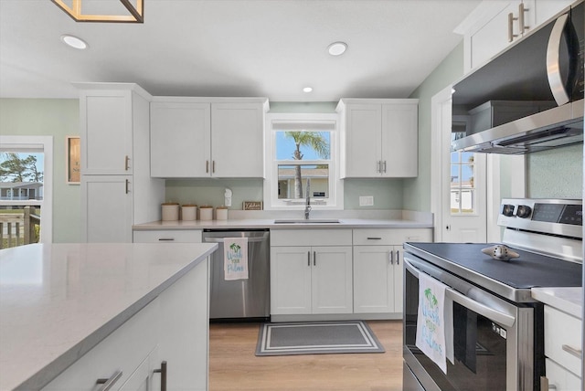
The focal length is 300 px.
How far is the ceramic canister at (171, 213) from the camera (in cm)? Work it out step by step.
Edges: (170, 202), (170, 221)
Real size: about 20.2 cm
Size in the image = 221 - 202 = 19 px
Depth = focal length * real size / size in the image = 300 * 20.2 / 19 = 318.9 cm
